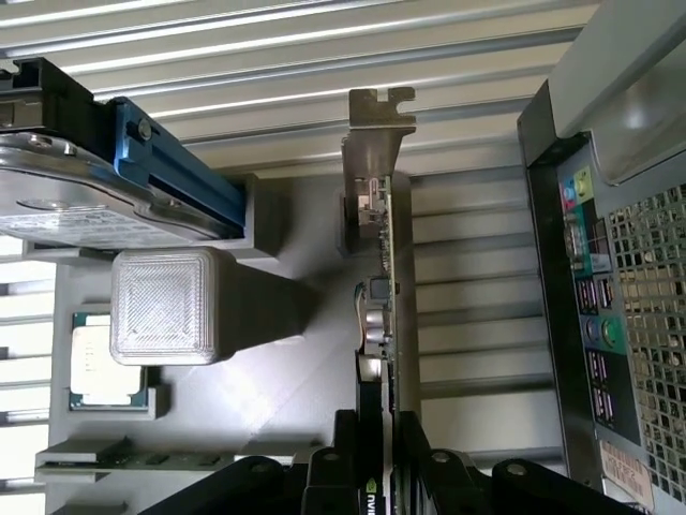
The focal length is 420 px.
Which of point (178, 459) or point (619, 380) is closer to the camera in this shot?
point (619, 380)

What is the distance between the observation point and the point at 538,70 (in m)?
0.246

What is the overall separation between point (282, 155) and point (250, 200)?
60mm

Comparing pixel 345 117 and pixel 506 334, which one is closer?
pixel 506 334

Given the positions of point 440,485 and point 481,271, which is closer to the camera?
point 440,485

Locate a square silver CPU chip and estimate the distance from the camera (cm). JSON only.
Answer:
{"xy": [102, 369], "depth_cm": 23.5}

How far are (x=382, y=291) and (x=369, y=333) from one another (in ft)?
0.047

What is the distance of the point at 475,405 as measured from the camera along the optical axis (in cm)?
23.1

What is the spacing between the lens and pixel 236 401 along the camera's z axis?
0.782 feet

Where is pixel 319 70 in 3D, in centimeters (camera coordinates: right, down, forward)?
(-1.4, -12.1, 26.4)

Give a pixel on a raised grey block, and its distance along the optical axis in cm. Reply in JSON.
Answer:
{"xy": [166, 305], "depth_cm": 10.3}

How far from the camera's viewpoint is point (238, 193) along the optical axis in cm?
21.2

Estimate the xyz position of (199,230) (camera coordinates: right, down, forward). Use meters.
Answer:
(-0.066, -0.015, 0.195)

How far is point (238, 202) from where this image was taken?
0.692ft

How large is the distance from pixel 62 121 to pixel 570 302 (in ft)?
0.743

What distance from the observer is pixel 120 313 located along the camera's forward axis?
10.5 centimetres

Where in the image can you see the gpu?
(388, 269)

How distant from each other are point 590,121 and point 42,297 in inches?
12.64

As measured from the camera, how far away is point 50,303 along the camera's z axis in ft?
0.870

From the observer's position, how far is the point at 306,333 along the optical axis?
0.240 metres
